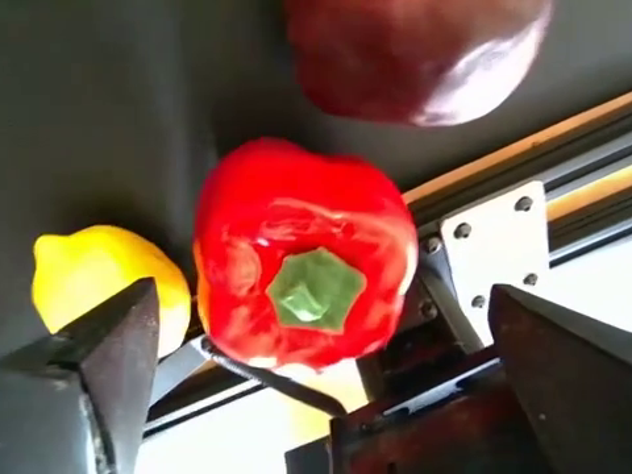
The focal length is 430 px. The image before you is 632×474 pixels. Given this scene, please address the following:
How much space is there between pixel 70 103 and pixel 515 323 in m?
0.164

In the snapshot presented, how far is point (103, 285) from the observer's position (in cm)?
15.3

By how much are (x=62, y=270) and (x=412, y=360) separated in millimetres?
135

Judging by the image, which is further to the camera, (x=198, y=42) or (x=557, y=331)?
(x=198, y=42)

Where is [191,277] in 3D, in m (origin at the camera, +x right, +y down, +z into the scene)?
(-0.062, 0.020, 0.210)

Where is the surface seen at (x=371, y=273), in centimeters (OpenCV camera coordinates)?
(1.7, 1.1, 13.1)

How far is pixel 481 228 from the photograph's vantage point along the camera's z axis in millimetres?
203

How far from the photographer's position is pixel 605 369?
0.070 m

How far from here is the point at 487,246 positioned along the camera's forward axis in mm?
210

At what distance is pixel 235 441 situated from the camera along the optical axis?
0.957 feet

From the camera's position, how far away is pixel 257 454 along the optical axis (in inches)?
12.04

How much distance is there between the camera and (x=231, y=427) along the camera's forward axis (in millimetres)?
281

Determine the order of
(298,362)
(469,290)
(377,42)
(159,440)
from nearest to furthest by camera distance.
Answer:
(377,42) < (298,362) < (469,290) < (159,440)

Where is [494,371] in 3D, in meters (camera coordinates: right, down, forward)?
(0.062, 0.047, 0.150)

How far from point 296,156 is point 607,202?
18.3cm

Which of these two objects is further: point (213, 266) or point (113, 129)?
point (113, 129)

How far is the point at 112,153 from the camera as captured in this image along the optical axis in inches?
6.70

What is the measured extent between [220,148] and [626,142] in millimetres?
182

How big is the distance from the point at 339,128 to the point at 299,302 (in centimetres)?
8.7

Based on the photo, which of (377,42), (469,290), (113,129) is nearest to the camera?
(377,42)

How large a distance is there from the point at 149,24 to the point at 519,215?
175mm

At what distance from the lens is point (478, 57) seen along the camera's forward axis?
113 mm
